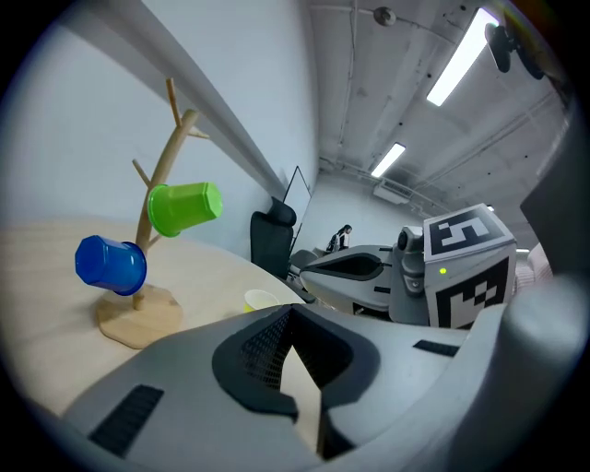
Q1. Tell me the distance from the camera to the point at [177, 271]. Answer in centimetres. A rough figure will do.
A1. 32 cm

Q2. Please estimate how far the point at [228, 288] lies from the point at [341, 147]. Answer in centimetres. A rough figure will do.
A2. 364 cm

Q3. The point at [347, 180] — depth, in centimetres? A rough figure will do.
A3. 404 cm

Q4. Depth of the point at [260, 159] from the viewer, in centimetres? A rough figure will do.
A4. 121 cm

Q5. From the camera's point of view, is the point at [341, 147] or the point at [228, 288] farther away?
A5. the point at [341, 147]

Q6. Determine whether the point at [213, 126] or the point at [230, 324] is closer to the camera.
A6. the point at [230, 324]

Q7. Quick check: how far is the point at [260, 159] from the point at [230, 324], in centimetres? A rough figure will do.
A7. 138 cm

